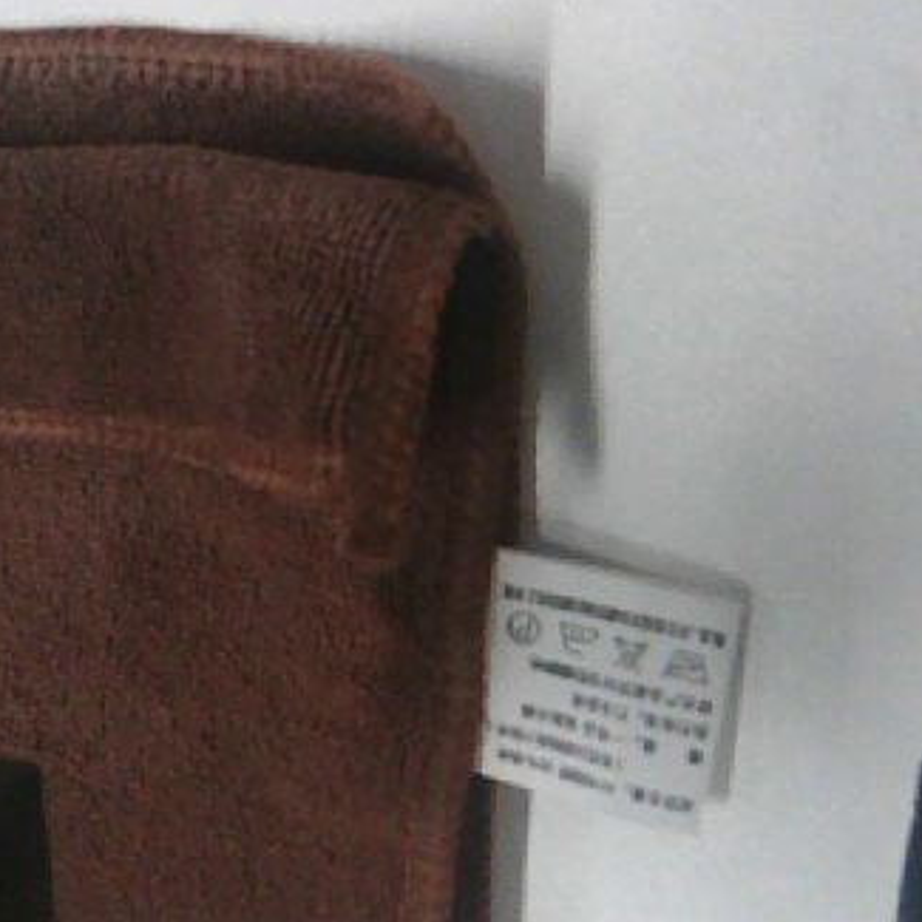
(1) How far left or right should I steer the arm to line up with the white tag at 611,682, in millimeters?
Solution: Right by 14 millimeters.
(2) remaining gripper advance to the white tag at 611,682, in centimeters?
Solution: Approx. 2.0 centimeters.
